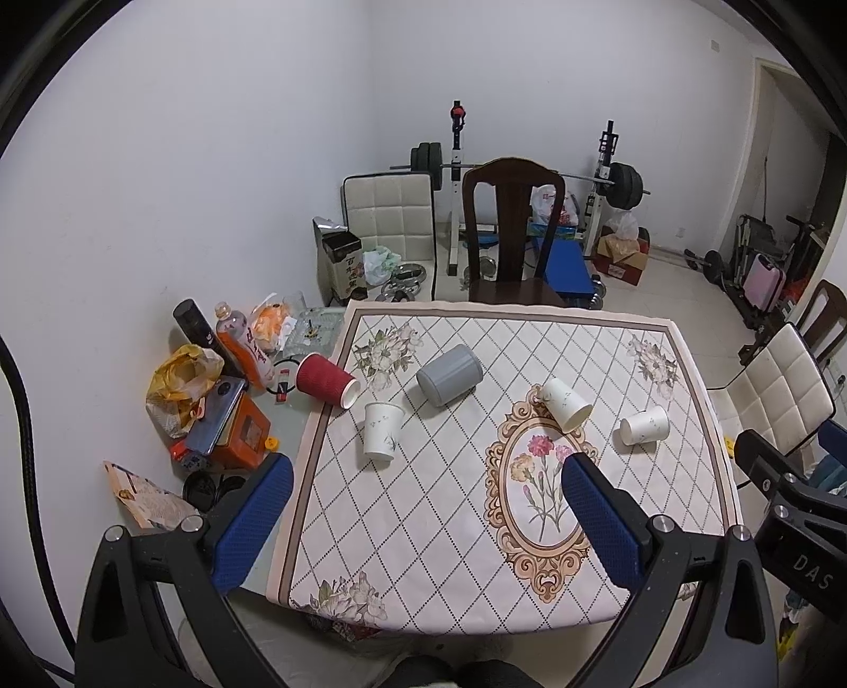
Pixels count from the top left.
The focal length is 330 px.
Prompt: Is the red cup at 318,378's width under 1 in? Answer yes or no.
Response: No

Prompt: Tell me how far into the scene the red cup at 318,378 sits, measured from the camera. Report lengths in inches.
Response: The scene depth at the red cup at 318,378 is 23.1 in.

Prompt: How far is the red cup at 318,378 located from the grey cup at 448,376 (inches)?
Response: Measured in 3D, the distance from the red cup at 318,378 to the grey cup at 448,376 is 9.5 in.

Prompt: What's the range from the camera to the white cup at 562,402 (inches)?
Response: The distance from the camera to the white cup at 562,402 comes out to 21.1 in.

